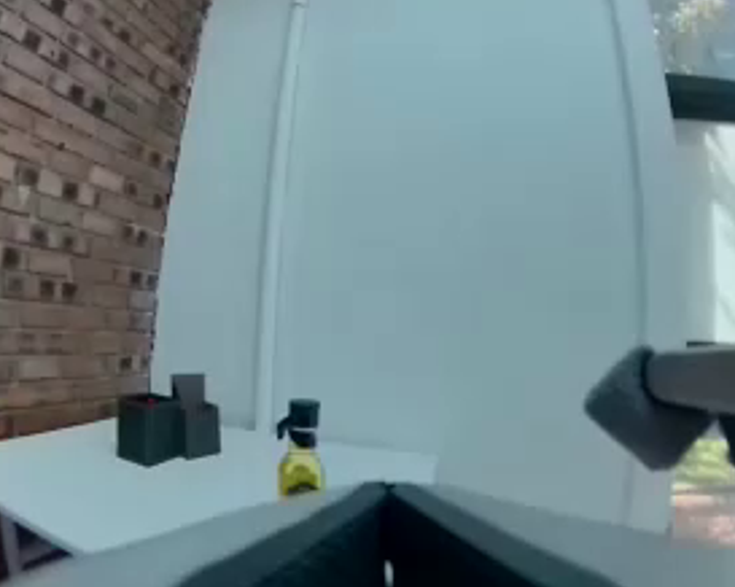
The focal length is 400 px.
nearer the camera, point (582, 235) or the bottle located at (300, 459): bottle located at (300, 459)
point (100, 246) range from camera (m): 0.883
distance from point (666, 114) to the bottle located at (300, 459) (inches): 38.3
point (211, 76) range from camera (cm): 109.8
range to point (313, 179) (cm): 97.5
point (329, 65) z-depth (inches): 39.0
